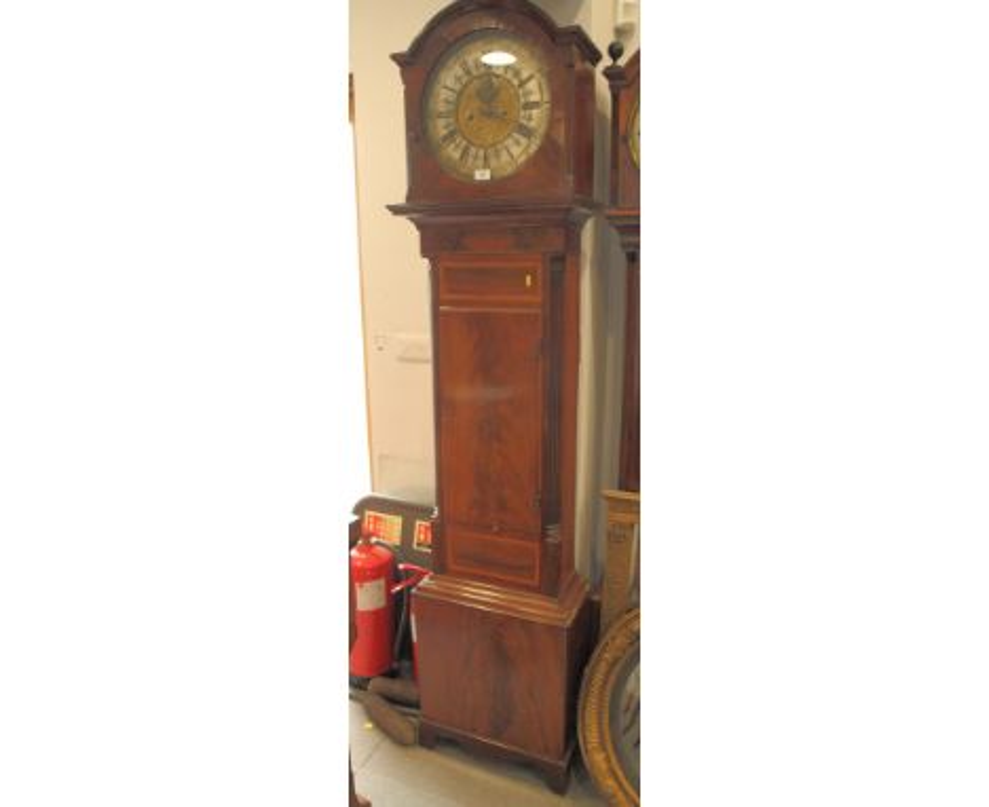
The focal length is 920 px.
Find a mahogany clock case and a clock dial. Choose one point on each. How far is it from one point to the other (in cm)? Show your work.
Mahogany clock case: pixel (630, 248), depth ≈ 231.4 cm
Clock dial: pixel (487, 106), depth ≈ 219.7 cm
Gap across the image ≈ 48.0 cm
Depth gap = 231.4 - 219.7 = 11.7 cm
Straight-line distance = √(gap across the image² + depth gap²) = √(48.0² + 11.7²) = 49.4 cm
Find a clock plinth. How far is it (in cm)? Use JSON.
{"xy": [504, 670], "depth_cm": 241.7}
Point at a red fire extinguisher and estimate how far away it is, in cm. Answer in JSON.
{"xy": [377, 605], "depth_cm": 282.4}
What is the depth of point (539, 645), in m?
2.360
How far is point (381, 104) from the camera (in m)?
2.834
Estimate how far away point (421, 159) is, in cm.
228.0
